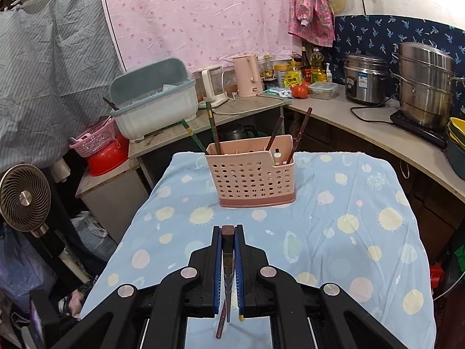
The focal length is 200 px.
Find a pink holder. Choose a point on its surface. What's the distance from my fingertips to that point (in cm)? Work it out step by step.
Where the fingertips would meet: pixel (230, 239), depth ≈ 12.9 cm
Pink holder: pixel (253, 172), depth ≈ 42.3 cm
Ahead = object depth - fingertip depth = 42.3 - 12.9 = 29.4 cm
Right of the fingertips ≈ 5.2 cm
Down from the fingertips ≈ -5.8 cm
Total distance = sqrt(ahead^2 + right^2 + down^2) = sqrt(29.4^2 + 5.2^2 + (-5.8)^2) = 30.4 cm
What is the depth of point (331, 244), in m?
0.345
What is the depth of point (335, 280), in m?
0.287
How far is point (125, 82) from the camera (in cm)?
80.8
